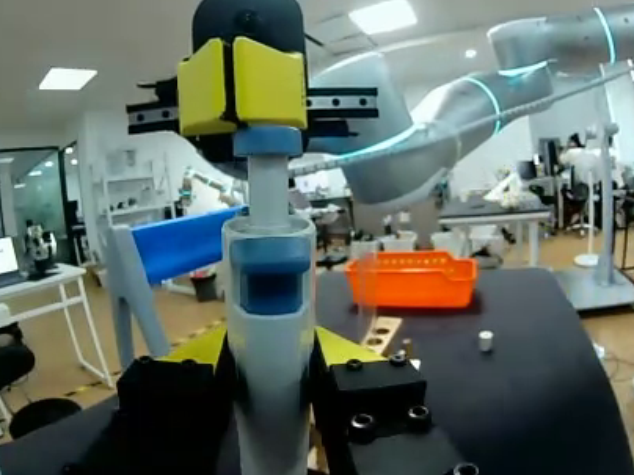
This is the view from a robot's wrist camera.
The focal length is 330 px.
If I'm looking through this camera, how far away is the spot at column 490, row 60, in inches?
approx. 158.1 inches

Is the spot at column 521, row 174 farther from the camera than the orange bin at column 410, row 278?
yes

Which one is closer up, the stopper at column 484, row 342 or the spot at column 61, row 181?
the stopper at column 484, row 342

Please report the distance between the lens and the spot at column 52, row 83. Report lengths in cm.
approx. 255.8 centimeters

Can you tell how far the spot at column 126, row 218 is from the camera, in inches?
approx. 169.5 inches

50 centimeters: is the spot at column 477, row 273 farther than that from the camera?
yes

